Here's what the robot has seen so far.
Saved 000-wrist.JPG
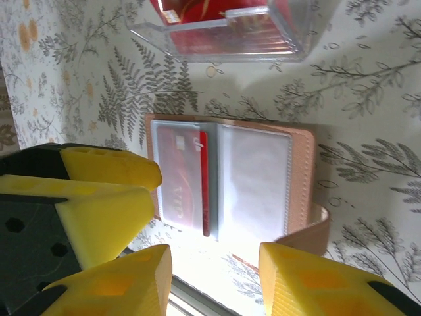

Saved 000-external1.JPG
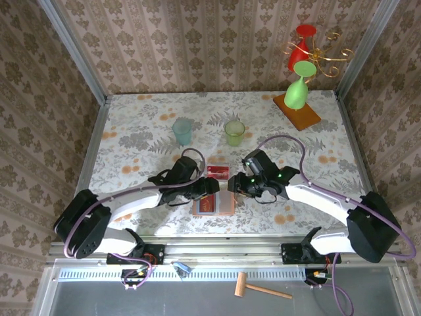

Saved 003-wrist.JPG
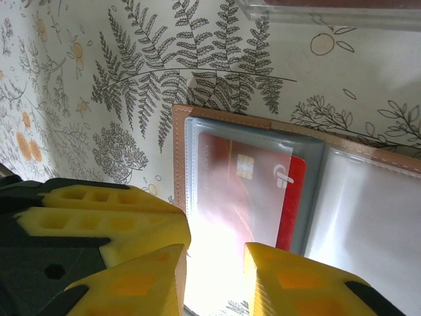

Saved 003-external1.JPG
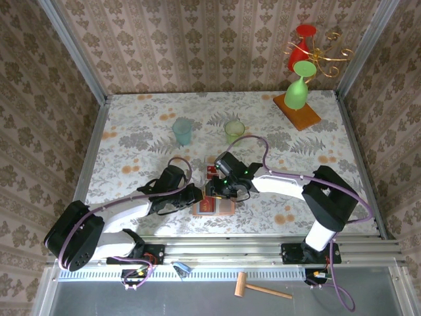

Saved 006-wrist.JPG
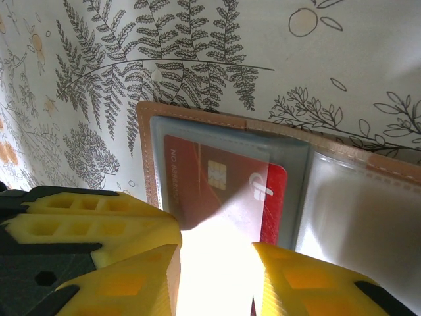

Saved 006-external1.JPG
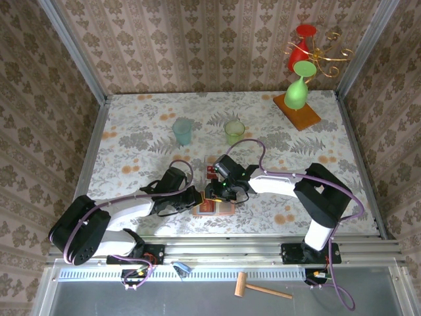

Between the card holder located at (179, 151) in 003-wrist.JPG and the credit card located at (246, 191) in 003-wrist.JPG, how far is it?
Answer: ~0.052m
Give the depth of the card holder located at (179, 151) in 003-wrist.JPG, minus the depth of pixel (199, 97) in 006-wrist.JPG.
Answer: 0.044m
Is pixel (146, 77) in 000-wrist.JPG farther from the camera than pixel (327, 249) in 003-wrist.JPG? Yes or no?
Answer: yes
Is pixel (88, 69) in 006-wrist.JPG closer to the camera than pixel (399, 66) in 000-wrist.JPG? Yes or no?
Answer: no
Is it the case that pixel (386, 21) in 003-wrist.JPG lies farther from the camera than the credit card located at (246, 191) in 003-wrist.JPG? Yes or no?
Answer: no
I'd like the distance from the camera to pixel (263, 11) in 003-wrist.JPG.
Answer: ~0.105m
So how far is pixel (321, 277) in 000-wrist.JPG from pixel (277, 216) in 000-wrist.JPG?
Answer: ~0.089m
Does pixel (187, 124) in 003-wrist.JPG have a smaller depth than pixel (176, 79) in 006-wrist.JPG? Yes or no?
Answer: no
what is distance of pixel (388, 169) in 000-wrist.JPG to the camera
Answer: ~0.130m
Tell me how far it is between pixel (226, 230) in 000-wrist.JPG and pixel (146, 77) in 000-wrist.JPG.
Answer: ~0.150m
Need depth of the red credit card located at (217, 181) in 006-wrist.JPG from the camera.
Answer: ~0.099m
